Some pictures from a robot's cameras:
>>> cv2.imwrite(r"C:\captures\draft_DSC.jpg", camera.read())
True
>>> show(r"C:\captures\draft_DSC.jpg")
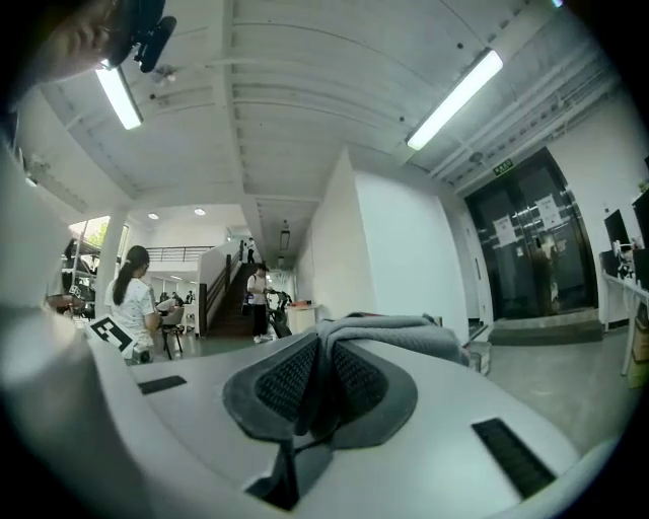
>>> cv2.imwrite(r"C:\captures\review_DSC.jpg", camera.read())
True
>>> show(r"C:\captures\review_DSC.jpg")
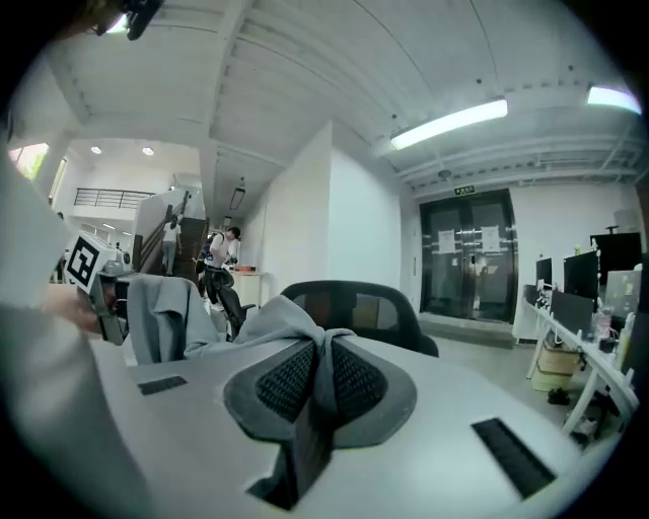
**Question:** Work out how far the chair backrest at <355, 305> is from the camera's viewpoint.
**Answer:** Somewhere near 0.33 m.

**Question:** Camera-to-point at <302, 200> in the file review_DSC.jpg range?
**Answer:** It's 1.73 m away.

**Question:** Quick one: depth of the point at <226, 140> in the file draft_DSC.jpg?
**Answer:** 1.18 m.

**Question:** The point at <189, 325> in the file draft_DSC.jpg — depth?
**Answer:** It's 3.36 m away.

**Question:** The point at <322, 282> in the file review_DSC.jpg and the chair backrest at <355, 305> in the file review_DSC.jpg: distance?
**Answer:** 0.09 m

